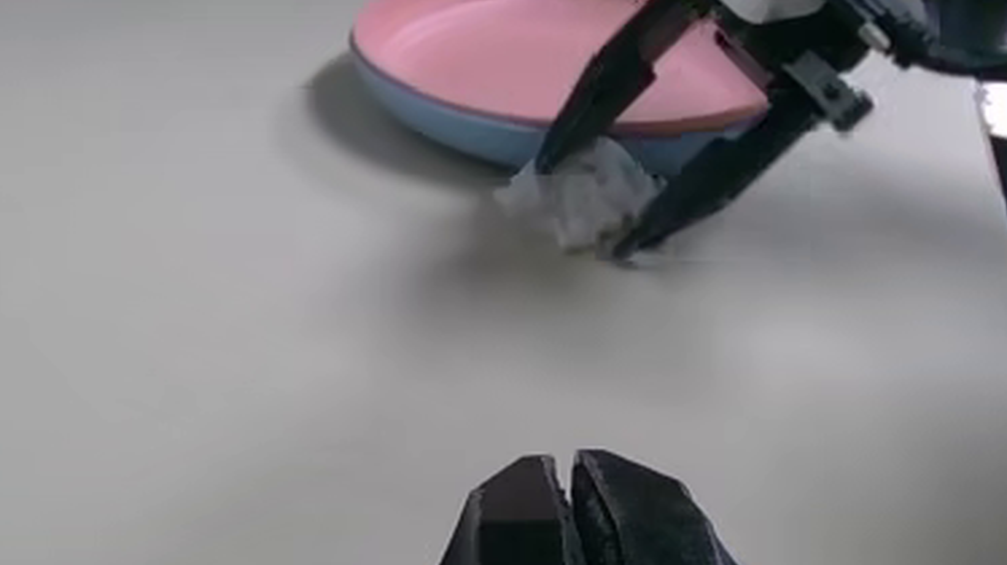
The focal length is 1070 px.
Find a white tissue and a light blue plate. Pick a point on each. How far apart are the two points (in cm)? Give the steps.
White tissue: at (593, 195), depth: about 35.0 cm
Light blue plate: at (499, 141), depth: about 38.3 cm
Gap in the image plane: about 3.9 cm
Depth gap = 38.3 - 35.0 = 3.3 cm
Straight-line distance = sqrt(gap in the image plane^2 + depth gap^2) = sqrt(3.9^2 + 3.3^2) = 5.1 cm
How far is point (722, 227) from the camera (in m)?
0.375
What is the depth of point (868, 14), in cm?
26.1
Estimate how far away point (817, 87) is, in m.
0.291
